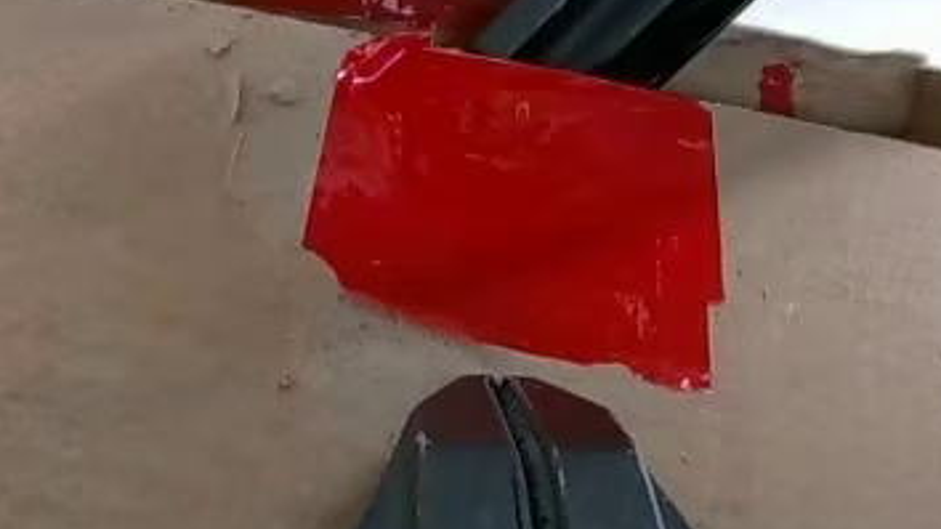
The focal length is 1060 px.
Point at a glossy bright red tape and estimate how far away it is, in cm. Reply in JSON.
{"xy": [514, 206], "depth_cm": 12.1}
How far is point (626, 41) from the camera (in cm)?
15.0
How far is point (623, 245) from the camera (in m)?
0.120
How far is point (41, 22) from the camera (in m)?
0.132
